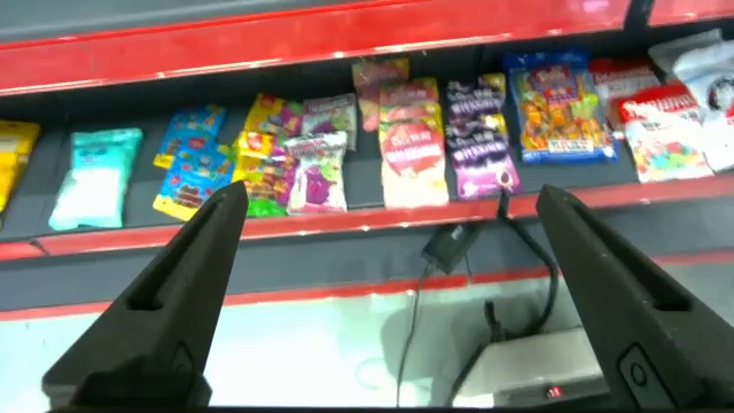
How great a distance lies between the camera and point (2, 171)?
0.730 metres

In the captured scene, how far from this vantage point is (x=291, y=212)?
671 mm

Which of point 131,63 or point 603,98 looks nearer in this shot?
point 131,63

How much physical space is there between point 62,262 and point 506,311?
127.2cm

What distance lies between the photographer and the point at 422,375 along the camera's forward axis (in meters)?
1.018

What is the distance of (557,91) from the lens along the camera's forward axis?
0.687 m

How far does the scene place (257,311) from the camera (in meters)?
1.075

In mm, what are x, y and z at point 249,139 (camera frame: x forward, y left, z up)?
(714, 226, 145)

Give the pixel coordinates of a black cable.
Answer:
(414, 314)

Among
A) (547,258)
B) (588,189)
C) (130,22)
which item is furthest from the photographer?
(547,258)

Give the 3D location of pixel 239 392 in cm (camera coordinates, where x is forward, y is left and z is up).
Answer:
(102.8, 35.4, -48.8)

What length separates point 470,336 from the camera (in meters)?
1.033

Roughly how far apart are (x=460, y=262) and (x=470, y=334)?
202 millimetres

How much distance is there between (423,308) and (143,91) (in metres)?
0.860

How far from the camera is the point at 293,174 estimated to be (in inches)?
27.40

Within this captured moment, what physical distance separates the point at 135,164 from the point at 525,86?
0.772 metres

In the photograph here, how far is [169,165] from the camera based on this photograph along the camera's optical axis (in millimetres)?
717

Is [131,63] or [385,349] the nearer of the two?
[131,63]
